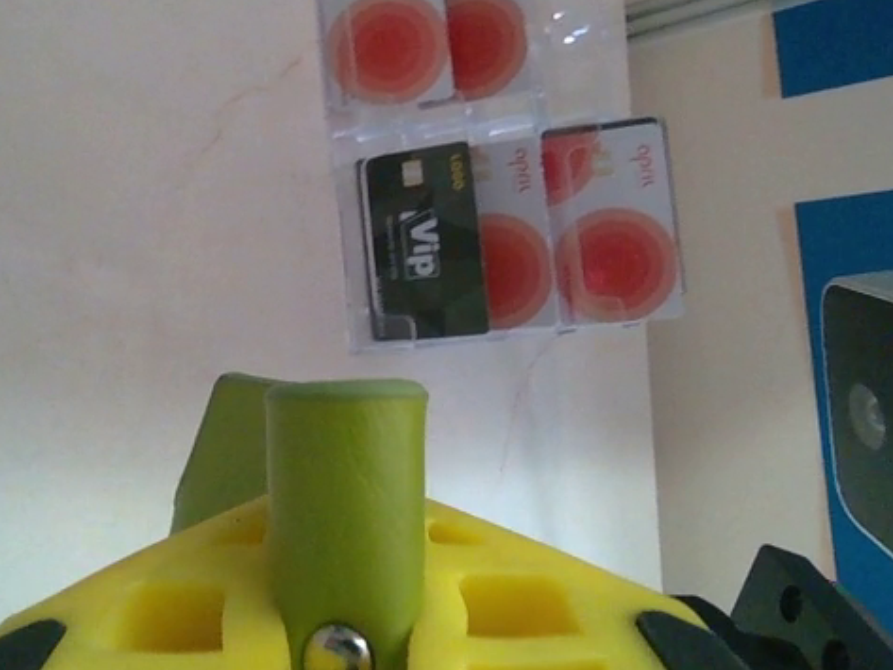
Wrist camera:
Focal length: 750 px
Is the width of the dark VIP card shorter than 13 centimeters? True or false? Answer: true
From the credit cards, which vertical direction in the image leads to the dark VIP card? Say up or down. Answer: down
